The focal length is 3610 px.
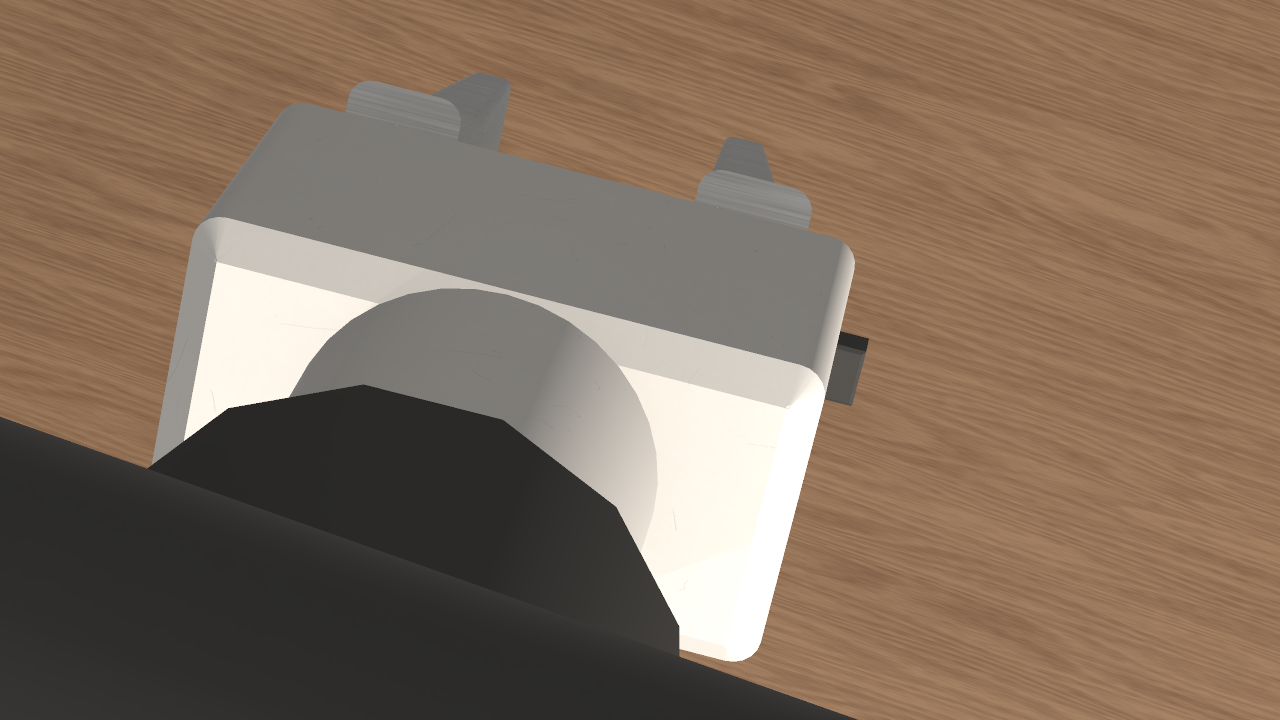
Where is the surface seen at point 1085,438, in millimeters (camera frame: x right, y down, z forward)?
(190, 33, 1534)

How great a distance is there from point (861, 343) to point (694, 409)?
6.2 cm

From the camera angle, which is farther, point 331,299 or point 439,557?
point 331,299

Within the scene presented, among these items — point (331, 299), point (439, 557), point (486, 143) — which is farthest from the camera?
point (486, 143)

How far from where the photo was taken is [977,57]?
1548mm

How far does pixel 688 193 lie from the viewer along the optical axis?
5.064 feet

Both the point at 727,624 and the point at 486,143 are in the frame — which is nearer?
the point at 727,624

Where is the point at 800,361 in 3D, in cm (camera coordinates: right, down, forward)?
(2.0, 0.0, 45.5)

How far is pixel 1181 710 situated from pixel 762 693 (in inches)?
47.69

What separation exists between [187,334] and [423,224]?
0.034 metres

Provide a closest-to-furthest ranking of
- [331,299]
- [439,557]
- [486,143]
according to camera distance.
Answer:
[439,557], [331,299], [486,143]

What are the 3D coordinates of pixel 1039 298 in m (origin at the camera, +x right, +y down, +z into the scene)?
(0.171, -0.026, 1.539)

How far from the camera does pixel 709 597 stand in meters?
0.463

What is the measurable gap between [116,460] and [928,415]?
47.46 inches

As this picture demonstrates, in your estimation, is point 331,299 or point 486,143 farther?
point 486,143

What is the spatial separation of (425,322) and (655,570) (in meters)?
0.049

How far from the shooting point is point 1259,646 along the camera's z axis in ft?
5.010

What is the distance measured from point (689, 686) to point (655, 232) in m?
0.159

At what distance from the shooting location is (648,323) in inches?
17.93

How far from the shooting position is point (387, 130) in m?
0.497

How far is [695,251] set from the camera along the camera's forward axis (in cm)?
48.1

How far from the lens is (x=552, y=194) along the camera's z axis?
1.603 ft

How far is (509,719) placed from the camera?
12.40 inches
